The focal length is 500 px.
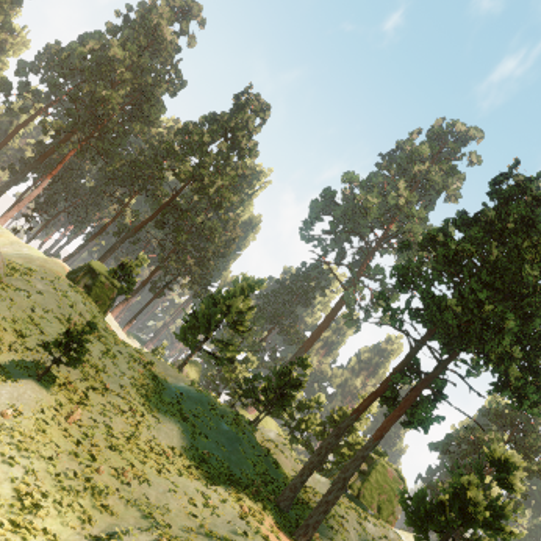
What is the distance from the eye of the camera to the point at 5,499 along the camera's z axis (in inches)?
568

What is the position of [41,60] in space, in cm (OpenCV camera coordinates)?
(-3538, -3248, 7232)

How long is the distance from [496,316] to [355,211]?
48.0 metres

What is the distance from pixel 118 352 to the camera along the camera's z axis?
1221 inches

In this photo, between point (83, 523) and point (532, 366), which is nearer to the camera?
point (83, 523)

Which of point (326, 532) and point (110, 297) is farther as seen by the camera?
point (110, 297)

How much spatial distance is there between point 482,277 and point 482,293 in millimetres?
1039

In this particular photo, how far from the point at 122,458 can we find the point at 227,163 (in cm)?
4337

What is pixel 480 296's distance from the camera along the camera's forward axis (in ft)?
85.5

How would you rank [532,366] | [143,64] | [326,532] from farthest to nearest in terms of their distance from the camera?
1. [143,64]
2. [326,532]
3. [532,366]

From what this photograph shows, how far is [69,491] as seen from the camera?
1633 cm

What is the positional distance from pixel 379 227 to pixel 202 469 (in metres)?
60.0

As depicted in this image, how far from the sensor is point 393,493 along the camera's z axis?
3766cm

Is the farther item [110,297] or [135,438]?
[110,297]

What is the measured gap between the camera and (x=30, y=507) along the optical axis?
14513mm

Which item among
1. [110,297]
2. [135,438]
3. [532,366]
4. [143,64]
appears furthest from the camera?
[143,64]

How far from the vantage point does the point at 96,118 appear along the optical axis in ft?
197

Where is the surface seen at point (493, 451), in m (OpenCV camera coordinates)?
(9.82, 8.08, 24.24)

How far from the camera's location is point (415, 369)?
95.2 ft

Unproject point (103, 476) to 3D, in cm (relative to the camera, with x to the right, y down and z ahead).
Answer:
(-629, 767, 1827)

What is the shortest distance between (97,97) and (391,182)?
146 ft

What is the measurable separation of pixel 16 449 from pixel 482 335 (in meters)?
22.1

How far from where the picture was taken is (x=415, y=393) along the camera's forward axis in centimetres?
2760
